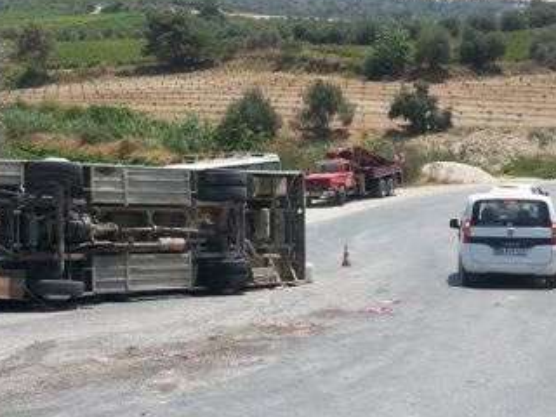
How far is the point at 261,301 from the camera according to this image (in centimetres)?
1663

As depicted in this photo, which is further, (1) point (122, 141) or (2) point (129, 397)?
(1) point (122, 141)

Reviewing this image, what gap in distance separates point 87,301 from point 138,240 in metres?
1.26

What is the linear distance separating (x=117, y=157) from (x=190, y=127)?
11747mm

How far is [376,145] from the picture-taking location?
6503cm

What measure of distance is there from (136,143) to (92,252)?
4113 centimetres

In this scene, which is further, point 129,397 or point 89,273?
point 89,273

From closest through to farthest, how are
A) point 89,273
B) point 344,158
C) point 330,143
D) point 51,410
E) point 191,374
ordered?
point 51,410 < point 191,374 < point 89,273 < point 344,158 < point 330,143

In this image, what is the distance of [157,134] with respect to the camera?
6208 centimetres

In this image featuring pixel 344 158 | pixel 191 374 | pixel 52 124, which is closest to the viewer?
pixel 191 374

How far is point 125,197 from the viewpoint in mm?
16313

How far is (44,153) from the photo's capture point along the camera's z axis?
43.5 m

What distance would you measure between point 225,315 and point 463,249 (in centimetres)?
611

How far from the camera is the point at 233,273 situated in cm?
1754

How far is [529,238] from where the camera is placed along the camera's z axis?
1880cm

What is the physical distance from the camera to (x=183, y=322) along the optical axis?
13.9 meters

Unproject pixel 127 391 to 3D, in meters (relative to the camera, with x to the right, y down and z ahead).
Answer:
(-1.32, 1.61, 9.12)

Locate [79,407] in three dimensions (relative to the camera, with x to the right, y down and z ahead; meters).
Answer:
(-1.62, 1.62, 8.45)

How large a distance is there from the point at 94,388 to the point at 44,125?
5044cm

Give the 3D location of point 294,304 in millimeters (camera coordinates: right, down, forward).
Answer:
(251, 1481, 16059)

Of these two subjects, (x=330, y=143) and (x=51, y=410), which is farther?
(x=330, y=143)

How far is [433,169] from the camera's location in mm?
60927

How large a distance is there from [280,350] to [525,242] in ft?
27.9
